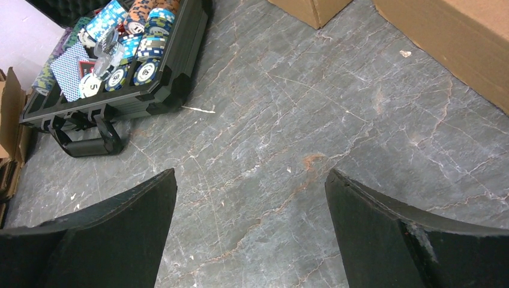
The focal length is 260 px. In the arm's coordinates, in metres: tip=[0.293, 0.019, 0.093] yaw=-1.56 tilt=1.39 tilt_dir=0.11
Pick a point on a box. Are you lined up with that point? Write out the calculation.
Box: pixel (457, 28)
Where the gripper would land if lowered straight down: (297, 206)
Error right in the image ≈ 0.136 m
Error up in the image ≈ 0.100 m
Image right, in the arm's axes = (cos(yaw), sin(yaw)) = (cos(-1.56), sin(-1.56)) = (0.011, -1.000)
Image up, in the arm's axes = (-sin(yaw), cos(yaw)) = (1.000, 0.011)
Move = error right * image right + error up * image up = 0.136 * (0.011, -1.000) + 0.100 * (1.000, 0.011) = (0.101, -0.135) m
Target = tip + move = (0.293, 0.019) + (0.101, -0.135) = (0.394, -0.116) m
Length of the move = sqrt(0.101^2 + (-0.135)^2) = 0.169 m
Lined up (within 0.02 m)? 0.169 >= 0.02, so no
